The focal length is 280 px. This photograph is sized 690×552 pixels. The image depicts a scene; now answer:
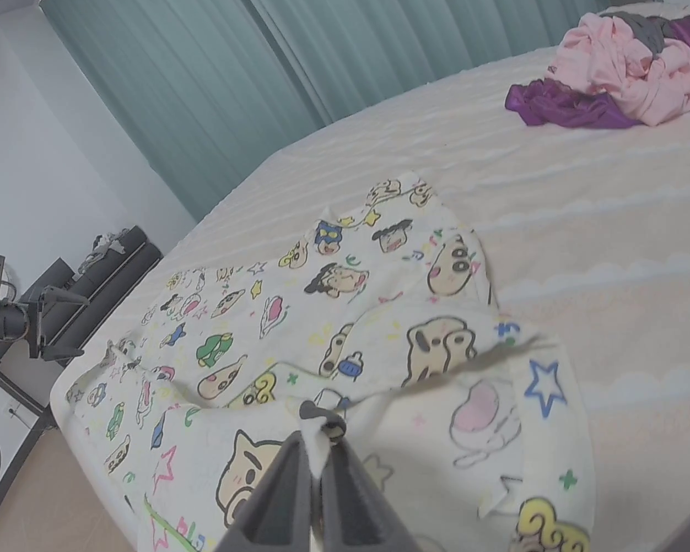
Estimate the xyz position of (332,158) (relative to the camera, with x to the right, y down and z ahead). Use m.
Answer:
(-0.028, -0.288, 0.671)

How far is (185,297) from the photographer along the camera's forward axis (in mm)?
441

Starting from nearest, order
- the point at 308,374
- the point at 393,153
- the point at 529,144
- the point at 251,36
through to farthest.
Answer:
the point at 308,374, the point at 529,144, the point at 393,153, the point at 251,36

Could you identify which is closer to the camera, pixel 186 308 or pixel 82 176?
pixel 186 308

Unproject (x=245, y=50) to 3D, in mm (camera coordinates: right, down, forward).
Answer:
(-547, -1344, 1353)

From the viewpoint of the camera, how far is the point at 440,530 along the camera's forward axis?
90mm

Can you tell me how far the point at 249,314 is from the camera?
302 millimetres

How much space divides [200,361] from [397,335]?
0.214m

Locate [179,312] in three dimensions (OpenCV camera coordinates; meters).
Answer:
(-0.259, 0.056, 0.397)

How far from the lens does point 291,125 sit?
1.646 meters

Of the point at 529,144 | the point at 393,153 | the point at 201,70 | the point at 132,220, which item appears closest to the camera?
the point at 529,144

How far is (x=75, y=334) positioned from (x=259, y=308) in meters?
1.984

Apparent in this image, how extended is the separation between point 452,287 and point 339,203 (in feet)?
0.911

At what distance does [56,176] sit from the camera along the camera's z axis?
1373 millimetres

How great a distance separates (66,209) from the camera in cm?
146.4

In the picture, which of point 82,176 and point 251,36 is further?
point 82,176

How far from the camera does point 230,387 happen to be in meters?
0.206

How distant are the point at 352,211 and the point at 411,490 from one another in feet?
1.066

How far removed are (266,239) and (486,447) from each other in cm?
41.4

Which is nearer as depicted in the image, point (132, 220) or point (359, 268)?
point (359, 268)

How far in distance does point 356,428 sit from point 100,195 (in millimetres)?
2510

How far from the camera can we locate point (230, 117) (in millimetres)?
1686

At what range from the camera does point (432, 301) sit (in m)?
0.175
